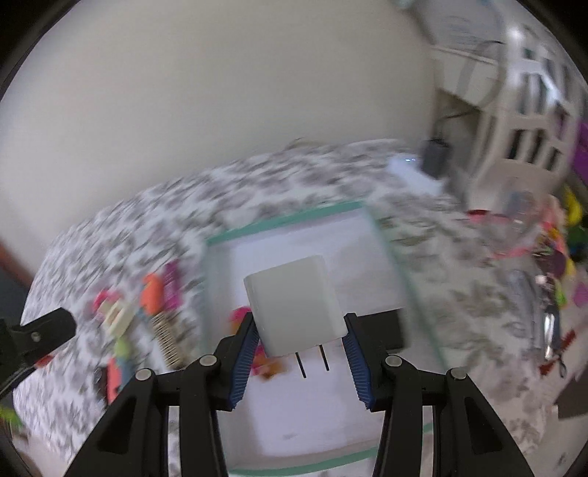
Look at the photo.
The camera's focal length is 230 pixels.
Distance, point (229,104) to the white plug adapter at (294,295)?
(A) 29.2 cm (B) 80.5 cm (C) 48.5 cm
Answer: (C) 48.5 cm
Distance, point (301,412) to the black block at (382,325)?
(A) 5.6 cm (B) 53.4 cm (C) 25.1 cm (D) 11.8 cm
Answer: (D) 11.8 cm
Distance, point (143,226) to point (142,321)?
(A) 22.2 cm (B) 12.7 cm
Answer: (A) 22.2 cm
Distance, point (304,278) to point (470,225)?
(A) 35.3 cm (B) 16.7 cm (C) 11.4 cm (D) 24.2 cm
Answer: (A) 35.3 cm
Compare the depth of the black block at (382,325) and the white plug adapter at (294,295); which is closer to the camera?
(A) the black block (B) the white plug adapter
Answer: (B) the white plug adapter
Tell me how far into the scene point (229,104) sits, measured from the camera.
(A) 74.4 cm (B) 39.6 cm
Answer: (B) 39.6 cm
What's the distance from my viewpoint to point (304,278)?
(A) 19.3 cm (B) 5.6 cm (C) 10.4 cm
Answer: (C) 10.4 cm
